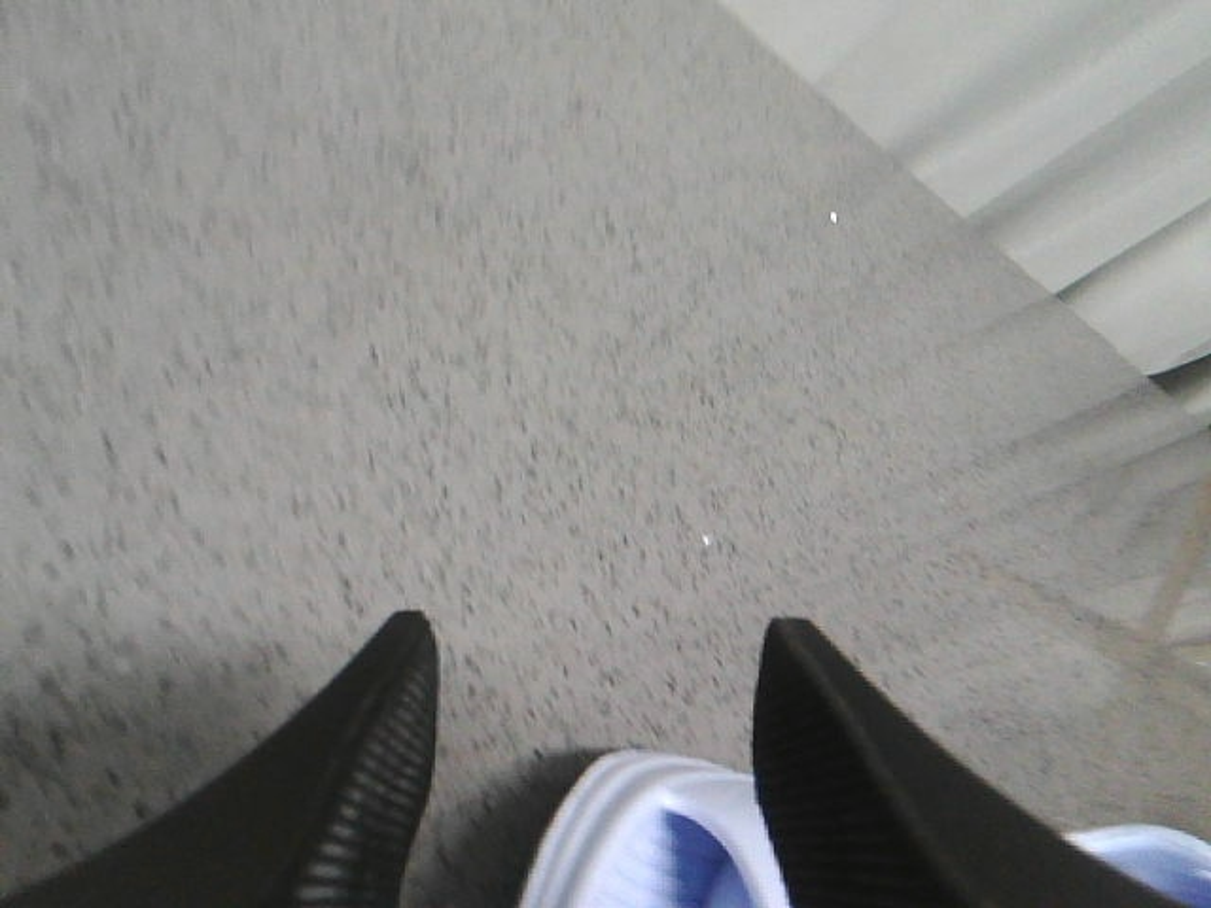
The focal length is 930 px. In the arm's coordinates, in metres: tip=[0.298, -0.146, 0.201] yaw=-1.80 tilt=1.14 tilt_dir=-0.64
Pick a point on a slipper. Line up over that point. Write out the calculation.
Slipper: at (653, 842)
Going straight down, the gripper lands at: (270, 801)
Gap right in the image ~ 0.061 m
Gap up in the image ~ -0.003 m
Image right, in the arm's axes = (cos(yaw), sin(yaw)) = (cos(-1.80), sin(-1.80)) = (-0.227, -0.974)
Image up, in the arm's axes = (-sin(yaw), cos(yaw)) = (0.974, -0.227)
Move = gap right * image right + gap up * image up = 0.061 * (-0.227, -0.974) + (-0.003) * (0.974, -0.227) = (-0.017, -0.059) m
New position = tip + move = (0.298, -0.146) + (-0.017, -0.059) = (0.281, -0.205) m
Distance to move = sqrt((-0.017)**2 + (-0.059)**2) = 0.061 m
Lined up to begin with (within 0.02 m)? 0.061 >= 0.02, so no
